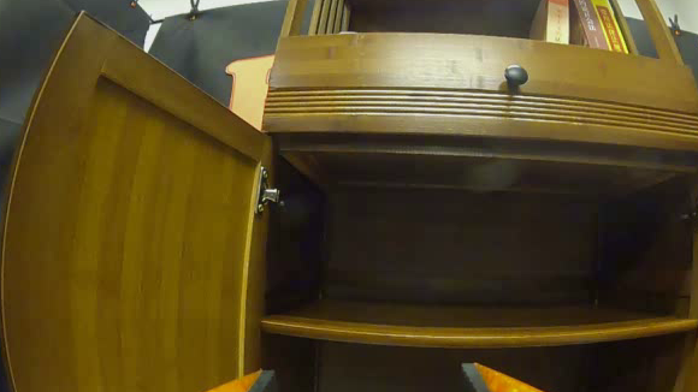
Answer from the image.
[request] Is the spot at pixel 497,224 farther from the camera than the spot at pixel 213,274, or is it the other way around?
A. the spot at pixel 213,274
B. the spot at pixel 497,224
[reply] B.
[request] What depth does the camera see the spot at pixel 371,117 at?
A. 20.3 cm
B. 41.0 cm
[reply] B.
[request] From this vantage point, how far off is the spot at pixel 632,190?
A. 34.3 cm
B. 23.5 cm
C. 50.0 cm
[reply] C.
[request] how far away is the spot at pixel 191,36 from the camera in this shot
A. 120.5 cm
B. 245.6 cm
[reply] A.
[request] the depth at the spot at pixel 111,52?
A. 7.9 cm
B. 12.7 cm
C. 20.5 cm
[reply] C.
